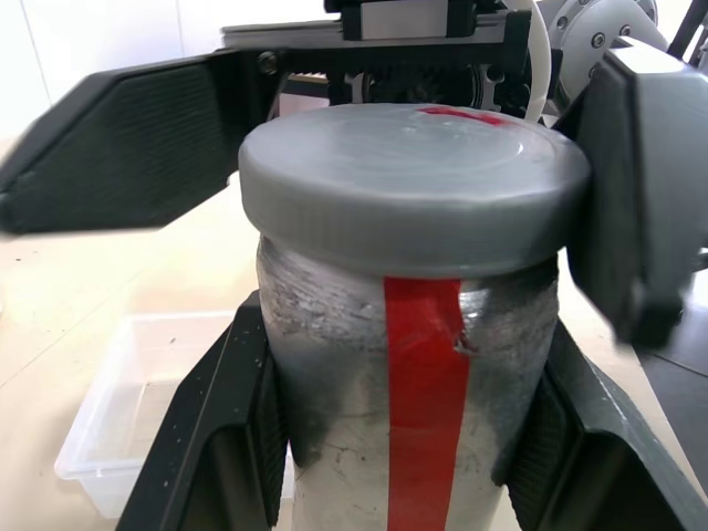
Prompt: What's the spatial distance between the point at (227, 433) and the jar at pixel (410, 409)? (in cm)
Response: 2.5 centimetres

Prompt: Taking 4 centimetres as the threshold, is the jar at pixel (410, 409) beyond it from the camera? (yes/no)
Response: yes

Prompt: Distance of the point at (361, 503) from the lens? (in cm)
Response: 7.1 centimetres

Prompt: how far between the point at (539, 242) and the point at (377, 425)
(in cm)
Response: 3.3 centimetres

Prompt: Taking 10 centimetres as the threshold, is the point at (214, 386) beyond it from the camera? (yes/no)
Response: no

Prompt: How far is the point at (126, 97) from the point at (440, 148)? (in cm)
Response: 4.8 centimetres

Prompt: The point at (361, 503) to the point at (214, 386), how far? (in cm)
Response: 3.2 centimetres

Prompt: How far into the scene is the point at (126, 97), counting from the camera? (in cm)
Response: 6.6 centimetres

